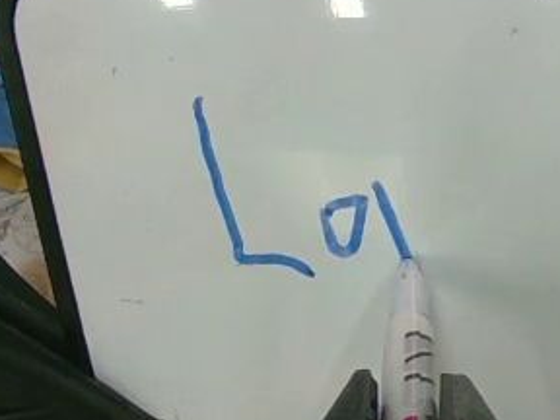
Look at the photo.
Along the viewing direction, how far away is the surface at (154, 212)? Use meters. 0.220 m
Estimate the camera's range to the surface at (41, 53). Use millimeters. 220 mm
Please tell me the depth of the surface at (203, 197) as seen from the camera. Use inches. 8.4 in
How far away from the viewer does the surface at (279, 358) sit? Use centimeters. 21.9 cm
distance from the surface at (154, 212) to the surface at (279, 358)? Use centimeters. 4.9 cm
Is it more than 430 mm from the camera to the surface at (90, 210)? No
